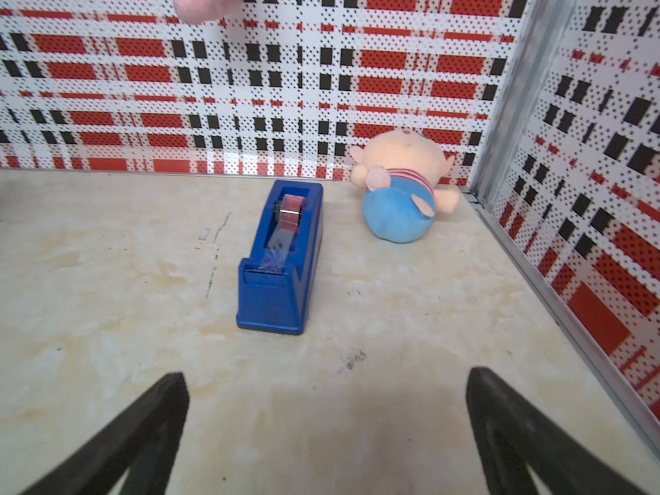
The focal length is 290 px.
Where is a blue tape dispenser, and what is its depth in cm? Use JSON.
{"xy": [278, 269], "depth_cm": 23.3}
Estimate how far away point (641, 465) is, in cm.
20.8
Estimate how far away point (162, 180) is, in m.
0.498
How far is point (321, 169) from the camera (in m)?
0.542
